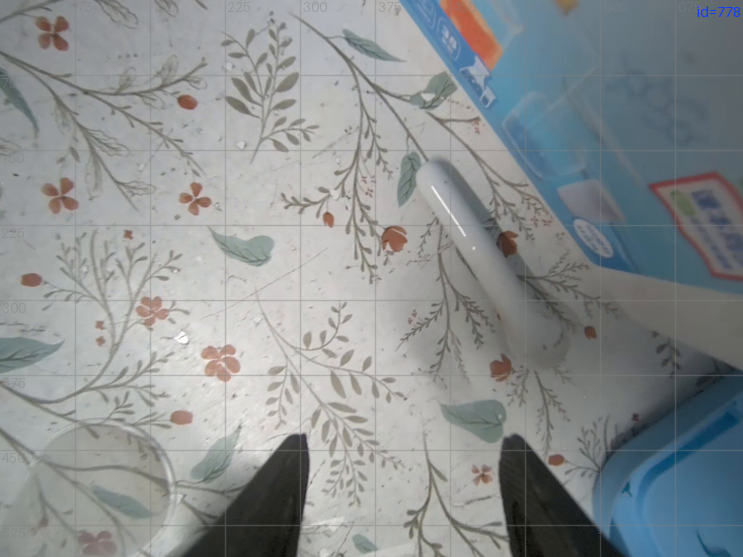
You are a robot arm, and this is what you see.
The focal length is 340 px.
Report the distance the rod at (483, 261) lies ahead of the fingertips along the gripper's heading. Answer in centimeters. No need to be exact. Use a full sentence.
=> In the pointing direction, the distance still to close between the jaws and the rod at (483, 261) is 7 cm.
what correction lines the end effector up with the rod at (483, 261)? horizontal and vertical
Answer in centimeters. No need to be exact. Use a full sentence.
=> Before approaching the rod at (483, 261), the arm must first move 4 cm to the right and 2 cm up.
